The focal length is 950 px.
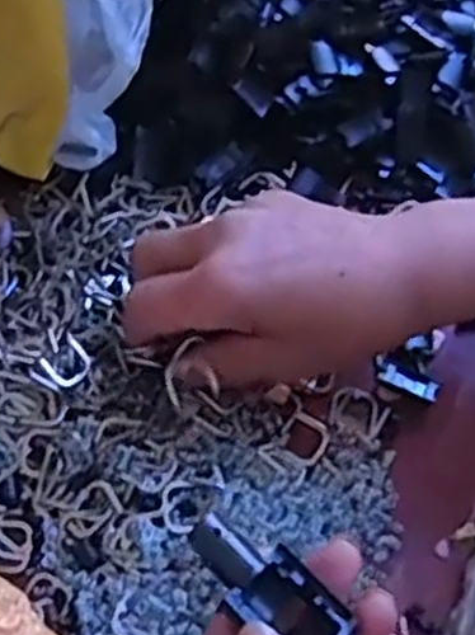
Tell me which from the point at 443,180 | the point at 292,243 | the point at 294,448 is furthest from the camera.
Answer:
the point at 443,180

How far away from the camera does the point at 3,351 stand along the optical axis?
1.219ft

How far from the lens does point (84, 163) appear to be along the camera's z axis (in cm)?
39.9

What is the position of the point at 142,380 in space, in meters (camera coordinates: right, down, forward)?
(-0.037, 0.025, 0.374)

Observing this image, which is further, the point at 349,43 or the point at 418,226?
the point at 349,43

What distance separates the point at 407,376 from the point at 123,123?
0.16m

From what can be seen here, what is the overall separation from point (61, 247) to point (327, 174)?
12.4cm

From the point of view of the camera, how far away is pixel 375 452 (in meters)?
0.37

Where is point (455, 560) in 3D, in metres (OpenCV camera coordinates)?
(0.079, 0.089, 0.358)

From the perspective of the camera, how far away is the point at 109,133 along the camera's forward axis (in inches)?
15.83

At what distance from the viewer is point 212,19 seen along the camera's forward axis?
1.378 ft

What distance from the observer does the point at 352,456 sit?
36.9 centimetres

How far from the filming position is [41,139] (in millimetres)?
386

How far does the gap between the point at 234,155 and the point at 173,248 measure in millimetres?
80

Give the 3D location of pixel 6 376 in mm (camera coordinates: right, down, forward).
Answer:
(-90, 23, 367)

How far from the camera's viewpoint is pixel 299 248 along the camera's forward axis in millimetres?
332

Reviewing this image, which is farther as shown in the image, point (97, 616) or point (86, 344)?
point (86, 344)

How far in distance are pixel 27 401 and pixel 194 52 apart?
172mm

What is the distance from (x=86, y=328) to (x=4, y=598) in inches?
4.47

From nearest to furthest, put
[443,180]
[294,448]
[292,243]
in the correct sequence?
[292,243], [294,448], [443,180]

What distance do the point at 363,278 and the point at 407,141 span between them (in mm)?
118

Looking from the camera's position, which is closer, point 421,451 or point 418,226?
point 418,226

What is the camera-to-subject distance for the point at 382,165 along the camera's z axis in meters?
0.42
